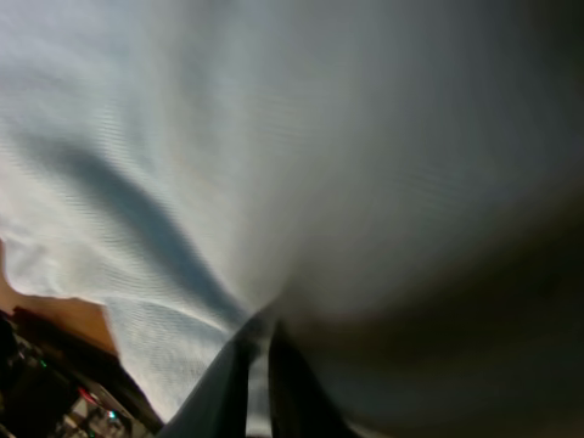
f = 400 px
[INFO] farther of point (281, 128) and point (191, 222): Point (191, 222)
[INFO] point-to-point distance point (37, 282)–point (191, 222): 157mm
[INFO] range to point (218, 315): 136mm
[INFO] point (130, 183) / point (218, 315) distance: 55mm
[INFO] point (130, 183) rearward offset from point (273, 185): 30mm
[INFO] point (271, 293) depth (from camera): 123mm
